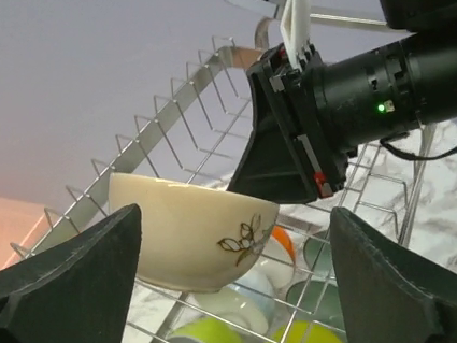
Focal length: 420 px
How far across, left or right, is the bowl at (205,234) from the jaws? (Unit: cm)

left: 2.1 centimetres

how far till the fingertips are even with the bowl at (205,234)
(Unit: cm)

4.4 centimetres

